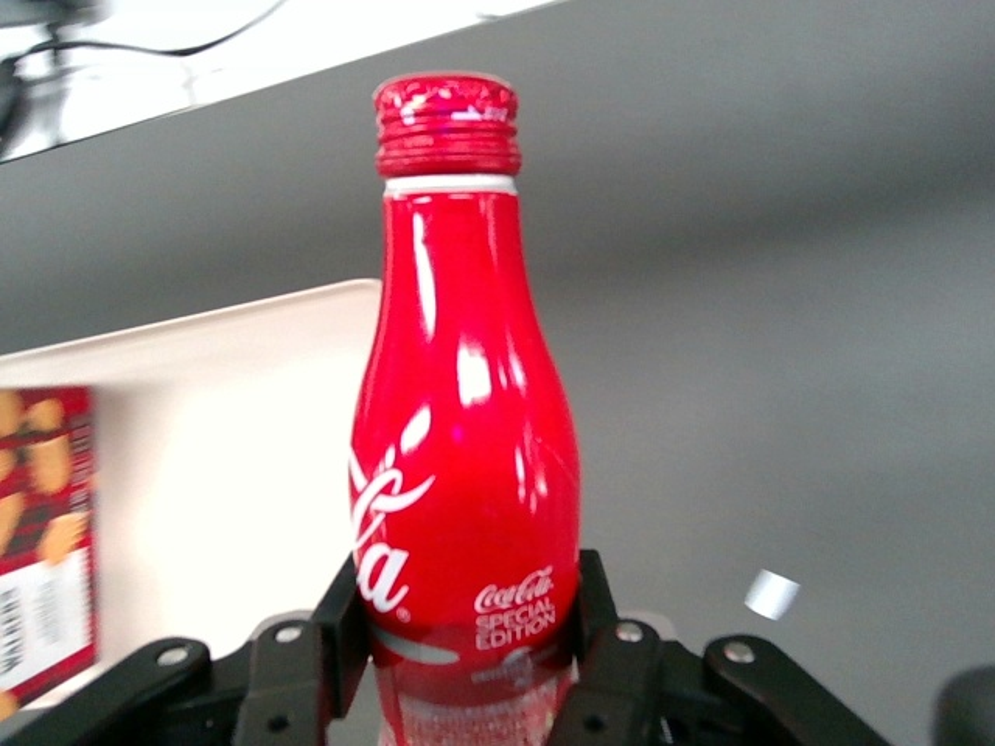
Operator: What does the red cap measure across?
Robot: 1.6 cm.
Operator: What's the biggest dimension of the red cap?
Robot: 2.3 cm.
